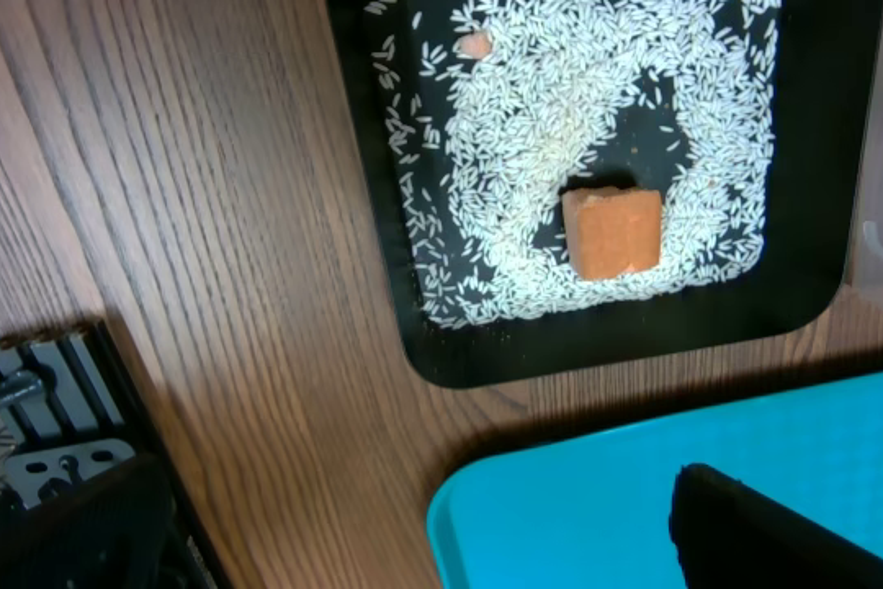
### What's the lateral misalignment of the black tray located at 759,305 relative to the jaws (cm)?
Right: 16.8 cm.

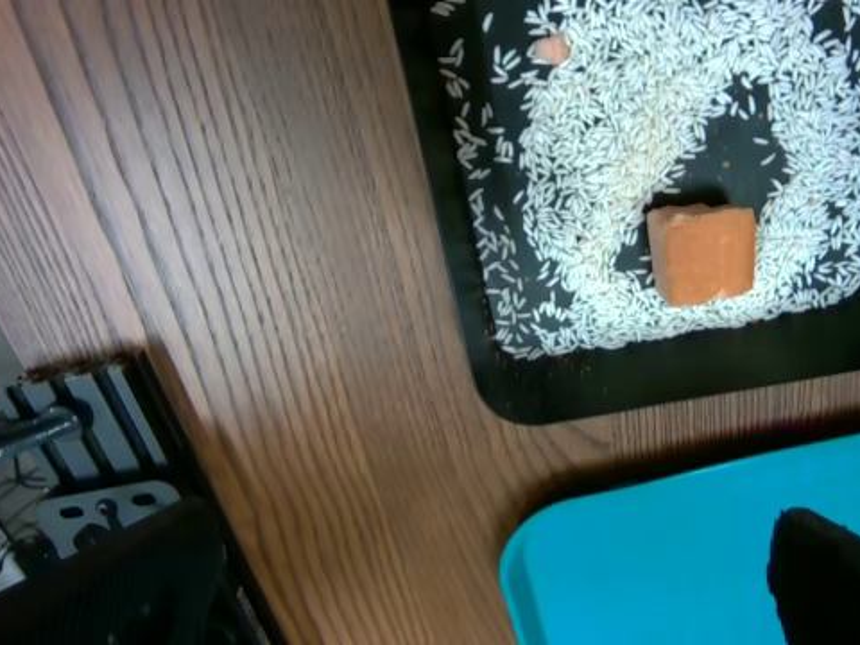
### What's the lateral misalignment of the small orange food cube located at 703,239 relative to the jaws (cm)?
Right: 7.9 cm.

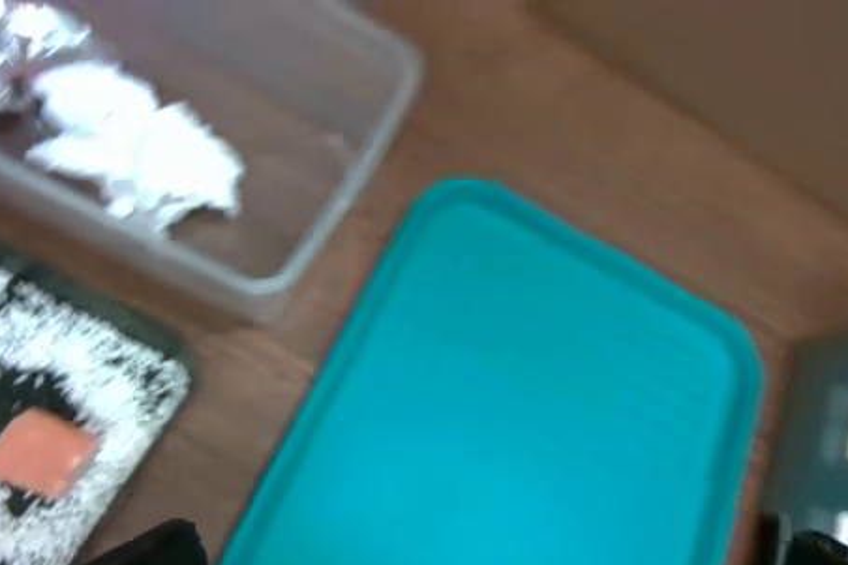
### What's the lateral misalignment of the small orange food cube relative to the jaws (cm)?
Left: 23.4 cm.

